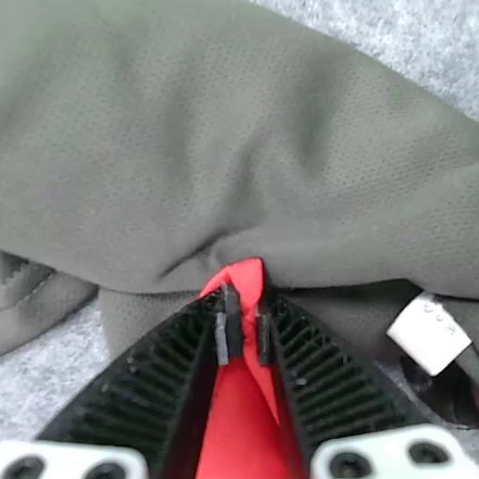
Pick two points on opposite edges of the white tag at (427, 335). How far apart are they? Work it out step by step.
True size ≈ 1.6 cm
Endpoints: (408, 355), (449, 314)
Apparent size = √((449 - 408)² + (355 - 314)²) = 58 px
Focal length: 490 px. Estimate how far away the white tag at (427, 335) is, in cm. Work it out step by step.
Distance from the camera = focal length × true size / apparent size = 490 × 1.6 / 58 = 13.5 cm
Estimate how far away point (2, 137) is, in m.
0.13
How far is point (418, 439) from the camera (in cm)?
7.7
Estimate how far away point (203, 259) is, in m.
0.14
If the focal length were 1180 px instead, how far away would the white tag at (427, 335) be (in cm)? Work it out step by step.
Distance from the camera = focal length × true size / apparent size = 1180 × 1.6 / 58 = 32.6 cm
